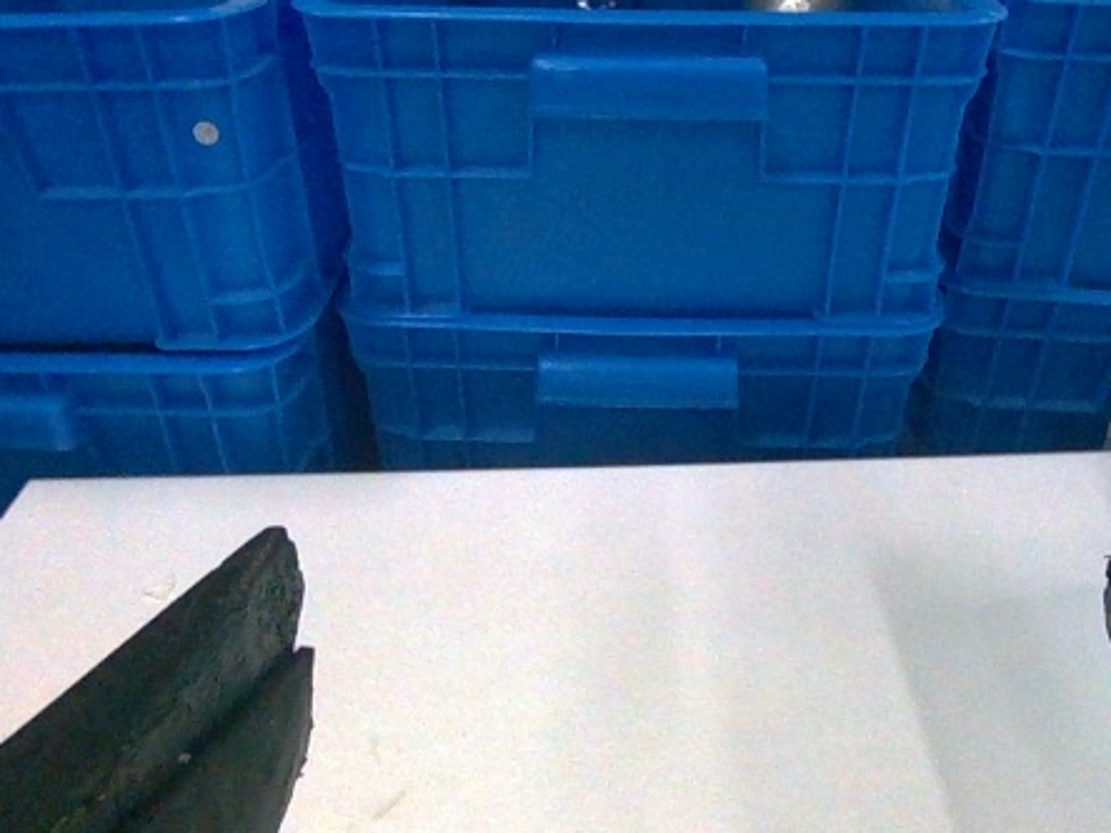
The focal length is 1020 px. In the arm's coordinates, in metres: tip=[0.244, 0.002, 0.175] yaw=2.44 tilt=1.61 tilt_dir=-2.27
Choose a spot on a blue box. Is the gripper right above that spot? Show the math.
Blue box: at (694, 156)
Spot straight below the gripper: below the image
Offset right in the image ≈ 0.023 m
Offset up in the image ≈ 0.373 m
Image right, in the arm's axes = (cos(yaw), sin(yaw)) = (cos(2.44), sin(2.44)) = (-0.764, 0.645)
Image up, in the arm's axes = (-sin(yaw), cos(yaw)) = (-0.645, -0.764)
Move = offset right × image right + offset up × image up = 0.023 × (-0.764, 0.645) + 0.373 × (-0.645, -0.764) = (-0.258, -0.270) m
New position = tip + move = (0.244, 0.002) + (-0.258, -0.270) = (-0.014, -0.268) m
Distance to move = √((-0.258)² + (-0.270)²) = 0.373 m
Lined up (within 0.02 m)? 0.373 ≥ 0.02, so no
